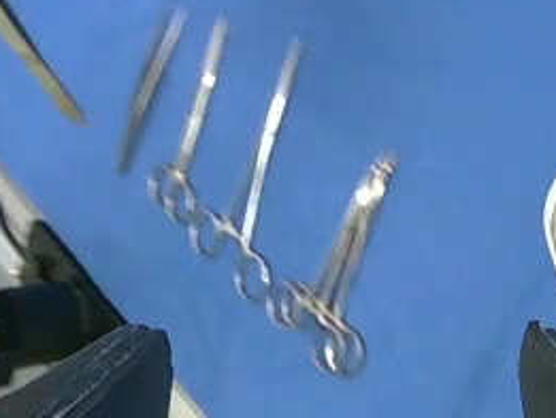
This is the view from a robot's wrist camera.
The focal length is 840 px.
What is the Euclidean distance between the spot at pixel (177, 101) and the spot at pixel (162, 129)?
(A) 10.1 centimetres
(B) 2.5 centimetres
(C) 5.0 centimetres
B

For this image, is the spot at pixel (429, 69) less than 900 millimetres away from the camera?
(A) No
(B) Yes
B

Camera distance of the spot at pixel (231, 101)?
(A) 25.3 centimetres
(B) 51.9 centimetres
B

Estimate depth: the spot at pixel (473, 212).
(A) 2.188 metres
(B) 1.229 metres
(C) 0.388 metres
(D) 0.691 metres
C

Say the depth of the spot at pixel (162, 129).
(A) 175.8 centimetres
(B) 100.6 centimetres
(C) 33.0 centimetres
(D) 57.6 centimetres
D

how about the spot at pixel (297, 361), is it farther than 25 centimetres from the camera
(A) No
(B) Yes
B

